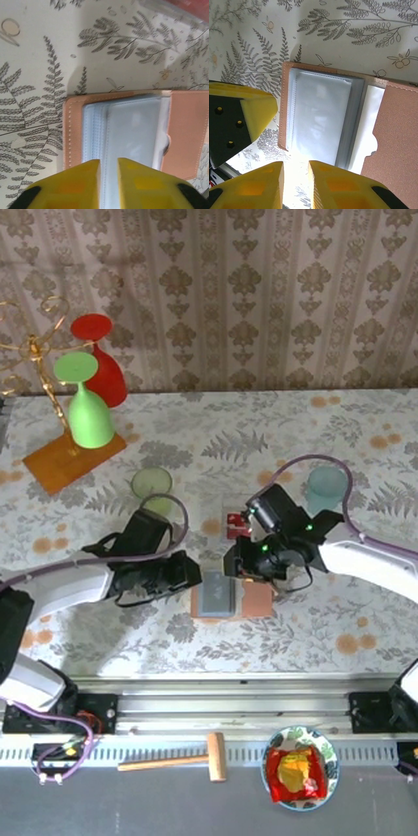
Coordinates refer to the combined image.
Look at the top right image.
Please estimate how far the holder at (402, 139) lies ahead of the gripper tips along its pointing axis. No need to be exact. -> 3 centimetres.
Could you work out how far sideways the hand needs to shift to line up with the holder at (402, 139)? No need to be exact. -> Probably 8 centimetres to the right.
